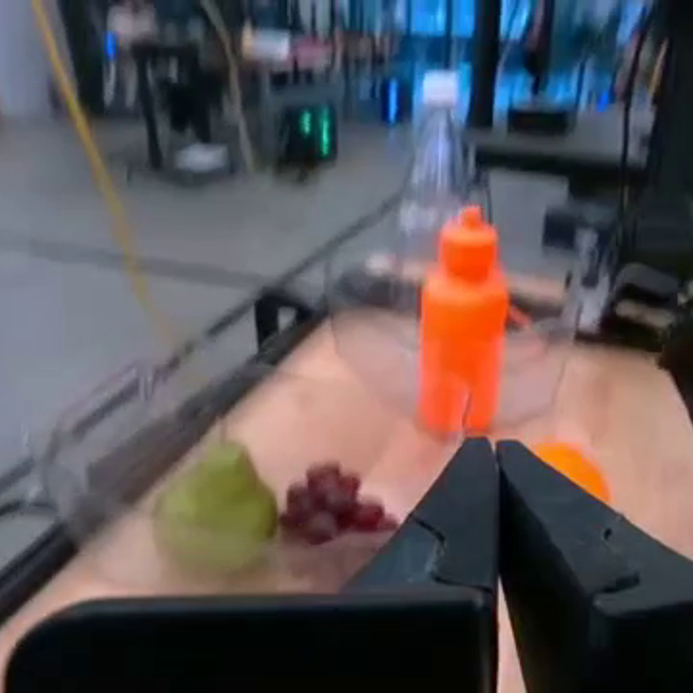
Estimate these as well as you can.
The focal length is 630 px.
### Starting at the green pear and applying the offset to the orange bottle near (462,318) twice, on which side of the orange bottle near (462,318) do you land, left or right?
right

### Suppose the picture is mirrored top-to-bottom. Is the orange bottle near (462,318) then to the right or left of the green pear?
right

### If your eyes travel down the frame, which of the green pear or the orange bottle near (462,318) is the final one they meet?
the green pear

